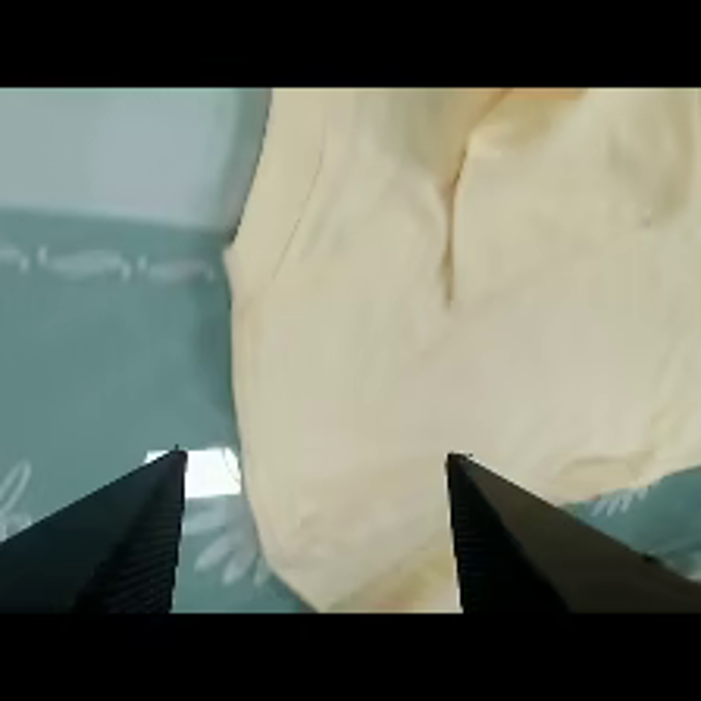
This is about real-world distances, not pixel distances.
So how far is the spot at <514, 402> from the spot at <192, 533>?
about 0.204 m
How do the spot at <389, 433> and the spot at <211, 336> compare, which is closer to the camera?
the spot at <211, 336>
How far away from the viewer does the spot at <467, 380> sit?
about 0.409 m
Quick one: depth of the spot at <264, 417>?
about 0.340 m
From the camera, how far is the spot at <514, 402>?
about 0.441 m
